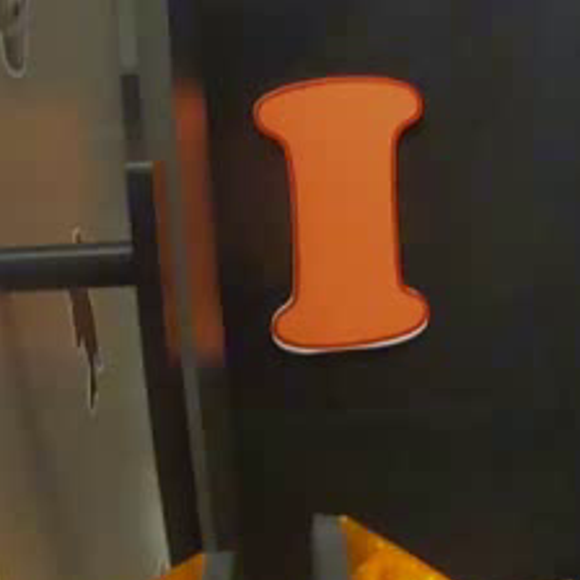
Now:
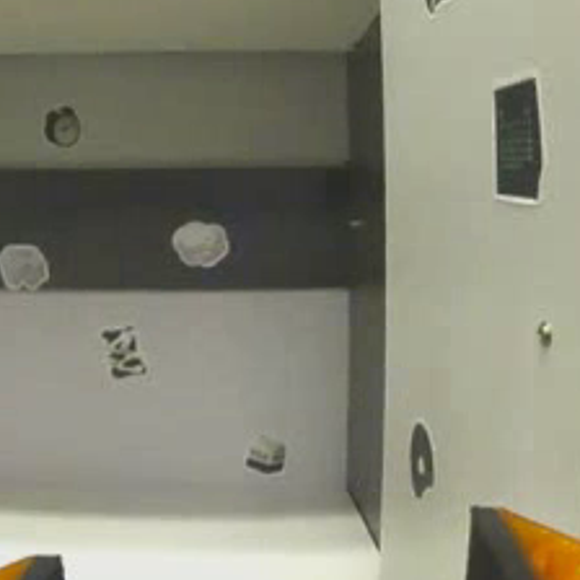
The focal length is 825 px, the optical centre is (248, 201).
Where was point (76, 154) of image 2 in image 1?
out of view
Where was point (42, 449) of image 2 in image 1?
out of view
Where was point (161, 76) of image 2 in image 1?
out of view
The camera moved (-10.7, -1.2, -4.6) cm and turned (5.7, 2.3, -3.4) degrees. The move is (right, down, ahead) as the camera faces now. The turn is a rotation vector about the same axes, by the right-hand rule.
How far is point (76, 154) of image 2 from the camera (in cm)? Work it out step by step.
Match in image 1: out of view, so can't triangulate
Estimated depth: about 47.6 cm
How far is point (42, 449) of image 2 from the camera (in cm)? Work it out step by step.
Match in image 1: out of view, so can't triangulate
Estimated depth: about 47.0 cm
